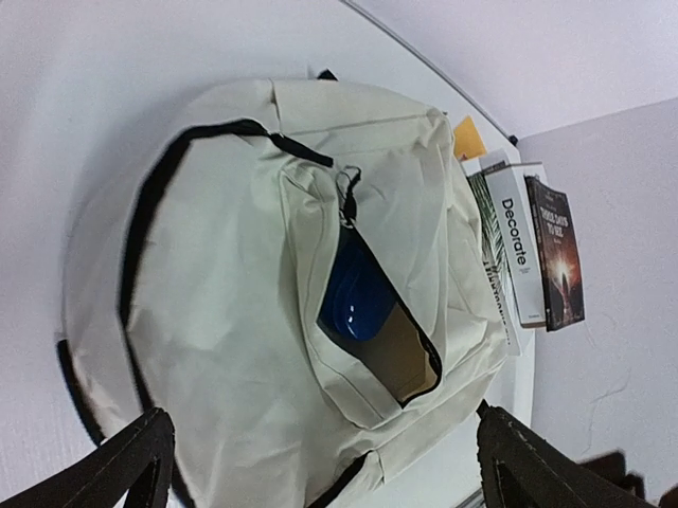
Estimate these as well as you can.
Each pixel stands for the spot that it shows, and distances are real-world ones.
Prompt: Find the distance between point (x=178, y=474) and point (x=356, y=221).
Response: about 20.4 cm

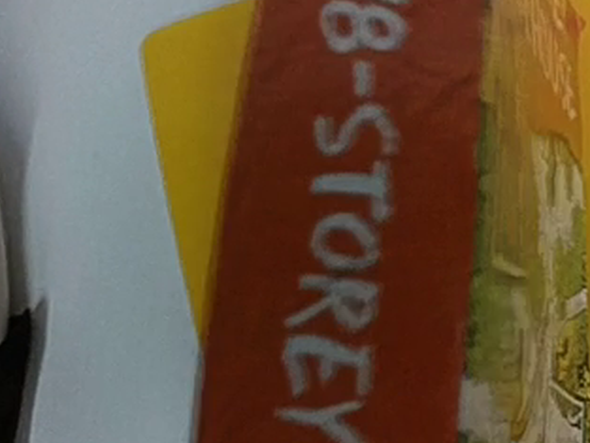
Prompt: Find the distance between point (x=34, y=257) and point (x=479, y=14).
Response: about 18.6 cm

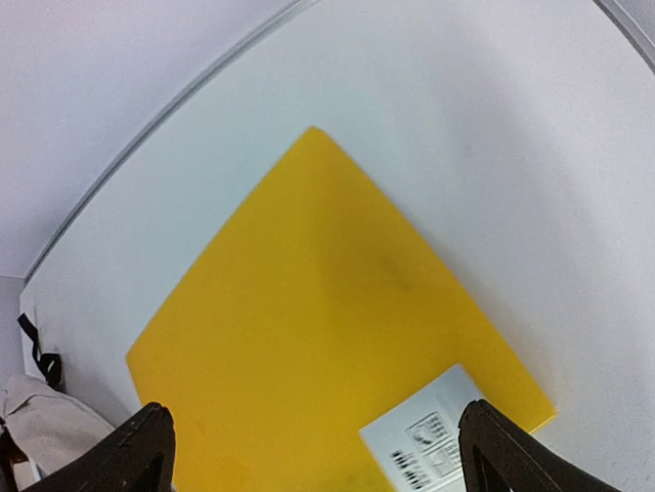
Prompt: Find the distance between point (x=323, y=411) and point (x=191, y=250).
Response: about 17.7 cm

